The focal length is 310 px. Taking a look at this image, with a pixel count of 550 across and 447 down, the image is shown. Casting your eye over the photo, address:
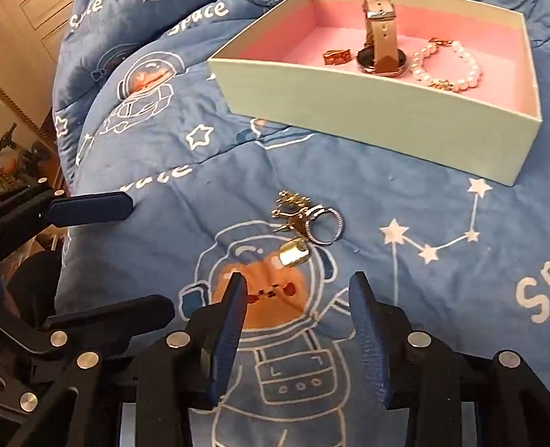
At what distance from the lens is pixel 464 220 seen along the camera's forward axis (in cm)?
13.4

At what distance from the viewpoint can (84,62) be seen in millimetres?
285

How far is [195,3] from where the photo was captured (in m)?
0.288

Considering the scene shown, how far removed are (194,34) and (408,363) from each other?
337 mm

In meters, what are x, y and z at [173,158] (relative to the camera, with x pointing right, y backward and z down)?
(-0.073, -0.212, -0.045)

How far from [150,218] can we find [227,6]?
247 mm

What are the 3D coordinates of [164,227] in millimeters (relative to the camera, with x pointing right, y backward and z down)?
(-66, -179, 3)

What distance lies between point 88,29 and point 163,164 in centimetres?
24.6

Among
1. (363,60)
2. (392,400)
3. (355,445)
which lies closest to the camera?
(392,400)

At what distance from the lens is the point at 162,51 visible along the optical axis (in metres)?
0.275

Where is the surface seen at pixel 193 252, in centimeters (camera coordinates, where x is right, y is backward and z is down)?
(-4.4, -16.5, 1.6)

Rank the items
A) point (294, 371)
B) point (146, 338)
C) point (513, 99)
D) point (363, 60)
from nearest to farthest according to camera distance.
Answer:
point (294, 371), point (146, 338), point (513, 99), point (363, 60)

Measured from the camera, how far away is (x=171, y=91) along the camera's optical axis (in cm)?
25.3

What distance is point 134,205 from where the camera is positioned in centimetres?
19.3

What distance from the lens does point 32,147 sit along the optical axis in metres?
1.442

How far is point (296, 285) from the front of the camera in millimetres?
143

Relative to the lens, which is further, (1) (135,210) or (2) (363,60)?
(2) (363,60)

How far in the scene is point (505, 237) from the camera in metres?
0.123

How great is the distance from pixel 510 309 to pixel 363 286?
0.075 m

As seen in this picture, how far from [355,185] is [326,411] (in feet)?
0.372

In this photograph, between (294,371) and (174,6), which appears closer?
(294,371)

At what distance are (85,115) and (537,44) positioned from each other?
20.81 inches
